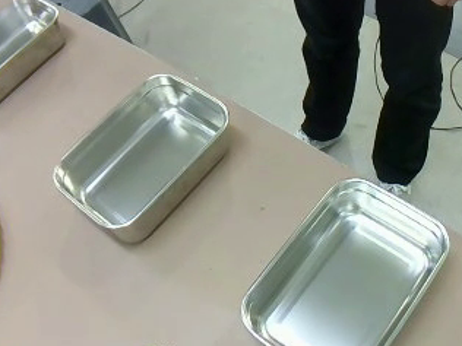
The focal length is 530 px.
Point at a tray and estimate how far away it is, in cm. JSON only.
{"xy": [338, 294], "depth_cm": 51.5}
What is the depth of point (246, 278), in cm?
52.3
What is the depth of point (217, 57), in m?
1.95
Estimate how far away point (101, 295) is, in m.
0.52
